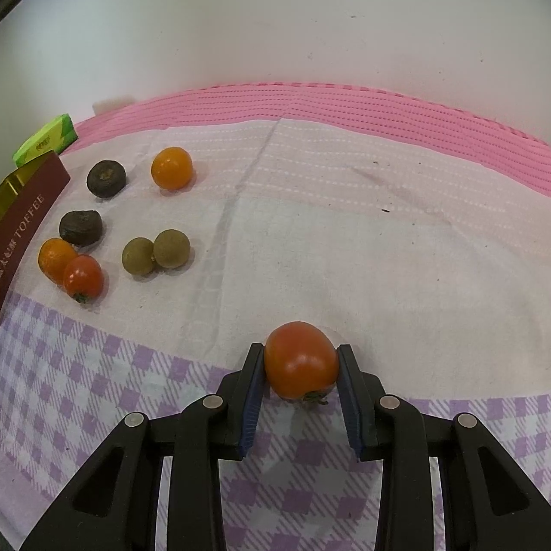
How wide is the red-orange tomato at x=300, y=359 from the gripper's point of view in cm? 3.0
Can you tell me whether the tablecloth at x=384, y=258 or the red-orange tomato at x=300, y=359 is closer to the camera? red-orange tomato
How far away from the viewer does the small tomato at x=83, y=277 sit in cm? 12.6
